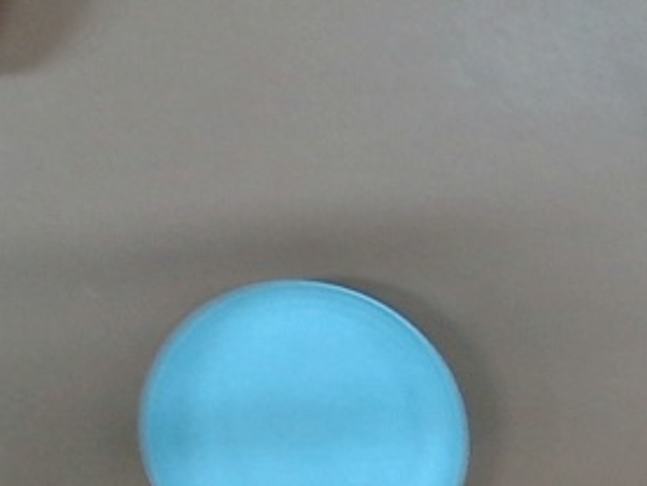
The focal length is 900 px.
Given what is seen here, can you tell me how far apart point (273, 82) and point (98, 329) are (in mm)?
189

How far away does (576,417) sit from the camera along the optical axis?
0.545 metres

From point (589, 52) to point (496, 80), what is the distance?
0.055 meters

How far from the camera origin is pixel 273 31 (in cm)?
54.5

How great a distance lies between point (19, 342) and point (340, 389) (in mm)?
206

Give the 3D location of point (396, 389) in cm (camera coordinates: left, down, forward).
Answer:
(-4.6, 9.2, 55.7)

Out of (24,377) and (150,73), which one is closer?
(150,73)

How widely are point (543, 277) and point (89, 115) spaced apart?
0.287m

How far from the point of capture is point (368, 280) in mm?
555

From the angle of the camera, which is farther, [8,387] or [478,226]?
[8,387]

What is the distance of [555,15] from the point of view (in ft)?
1.702

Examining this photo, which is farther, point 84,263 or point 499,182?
point 84,263

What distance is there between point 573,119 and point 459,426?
0.197 metres

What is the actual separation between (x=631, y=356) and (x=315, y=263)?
20.3 centimetres

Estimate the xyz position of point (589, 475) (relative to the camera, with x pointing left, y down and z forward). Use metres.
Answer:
(-0.170, 0.148, 0.548)

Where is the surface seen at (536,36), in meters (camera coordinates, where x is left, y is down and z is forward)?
(-0.123, -0.118, 0.521)

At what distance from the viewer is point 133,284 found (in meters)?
0.579

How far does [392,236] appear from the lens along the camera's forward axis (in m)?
0.550

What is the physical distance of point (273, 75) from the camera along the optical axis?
548mm

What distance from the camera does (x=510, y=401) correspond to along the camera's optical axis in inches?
21.69

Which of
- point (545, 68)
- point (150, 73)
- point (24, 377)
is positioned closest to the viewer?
point (545, 68)

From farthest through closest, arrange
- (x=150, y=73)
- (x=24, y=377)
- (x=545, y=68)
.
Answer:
(x=24, y=377) → (x=150, y=73) → (x=545, y=68)

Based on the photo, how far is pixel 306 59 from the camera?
1.786ft
